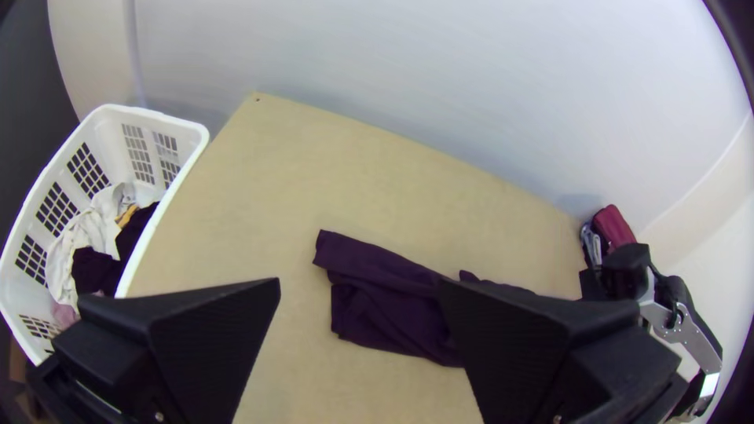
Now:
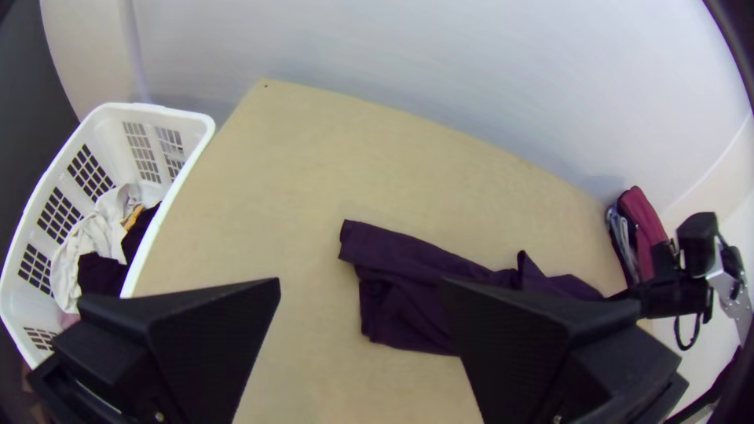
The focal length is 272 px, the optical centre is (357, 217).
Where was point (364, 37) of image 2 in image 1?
[350, 58]
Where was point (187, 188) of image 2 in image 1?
[182, 193]
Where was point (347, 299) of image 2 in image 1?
[320, 300]
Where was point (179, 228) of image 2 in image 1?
[173, 230]
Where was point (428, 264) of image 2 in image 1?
[393, 272]
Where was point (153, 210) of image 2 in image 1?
[147, 210]
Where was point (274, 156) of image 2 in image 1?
[261, 168]
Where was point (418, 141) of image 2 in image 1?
[395, 159]
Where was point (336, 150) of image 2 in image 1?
[318, 165]
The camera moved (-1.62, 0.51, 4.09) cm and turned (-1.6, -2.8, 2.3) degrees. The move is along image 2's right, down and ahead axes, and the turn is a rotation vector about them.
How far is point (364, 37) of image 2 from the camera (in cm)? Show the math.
Same point in image 1: (350, 58)
Lens distortion: too large to triangulate
Estimated depth ≈ 42.8 cm
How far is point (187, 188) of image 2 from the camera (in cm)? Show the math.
Same point in image 1: (182, 193)
Lens distortion: too large to triangulate
Estimated depth ≈ 33.1 cm
